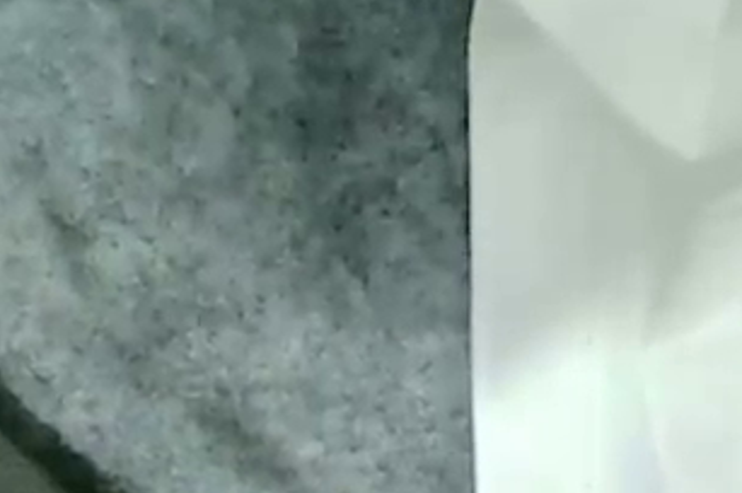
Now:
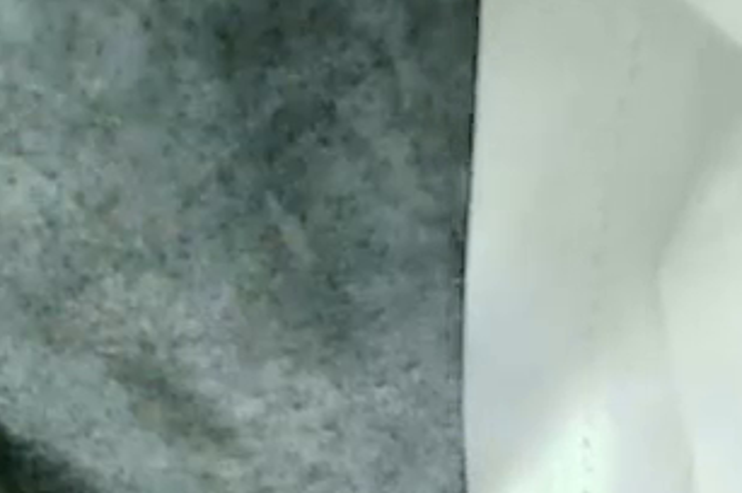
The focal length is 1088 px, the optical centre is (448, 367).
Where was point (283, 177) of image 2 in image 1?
[348, 244]
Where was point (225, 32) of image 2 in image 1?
[303, 120]
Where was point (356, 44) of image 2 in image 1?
[415, 130]
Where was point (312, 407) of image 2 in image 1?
[367, 450]
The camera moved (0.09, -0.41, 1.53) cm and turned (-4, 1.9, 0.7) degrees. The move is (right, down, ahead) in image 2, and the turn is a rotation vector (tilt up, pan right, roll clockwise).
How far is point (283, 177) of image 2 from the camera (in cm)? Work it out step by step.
In image 1: (348, 244)
Lens distortion: small
With the camera's turn undone = (348, 244) rotated by (4, -1.9, -0.7) degrees = (308, 167)
Parallax in x = 308 - 283 = 25 px
Pixels from centre = 308 - 448 = -140 px
Depth = (focal length × move right - pixels from centre × move ahead) / parallax = (1088 × 0.09 - (-140) × 1.53) / 25 = (97.92 - (-214.2)) / 25 = 312.12 / 25 = 12.5 cm
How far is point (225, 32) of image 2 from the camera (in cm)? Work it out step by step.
In image 1: (303, 120)
Lens distortion: small
With the camera's turn undone = (303, 120) rotated by (4, -1.9, -0.7) degrees = (259, 39)
Parallax in x = 259 - 225 = 34 px
Pixels from centre = 259 - 448 = -189 px
Depth = (focal length × move right - pixels from centre × move ahead) / parallax = (1088 × 0.09 - (-189) × 1.53) / 34 = (97.92 - (-289.17)) / 34 = 387.09 / 34 = 11.4 cm
